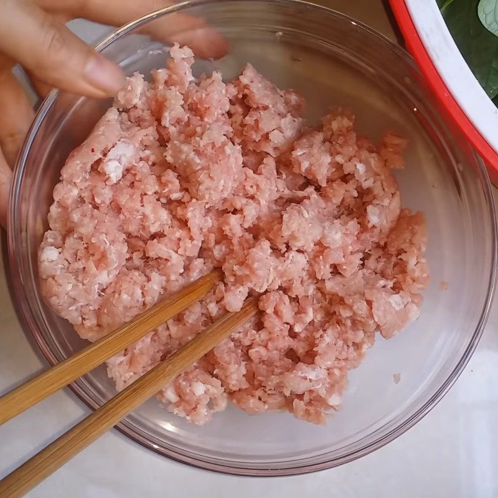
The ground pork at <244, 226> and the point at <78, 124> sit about 0.071m from each other.
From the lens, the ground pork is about 0.275m away.
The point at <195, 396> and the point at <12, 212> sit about 0.089m from each other.
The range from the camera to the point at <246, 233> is 0.277m.
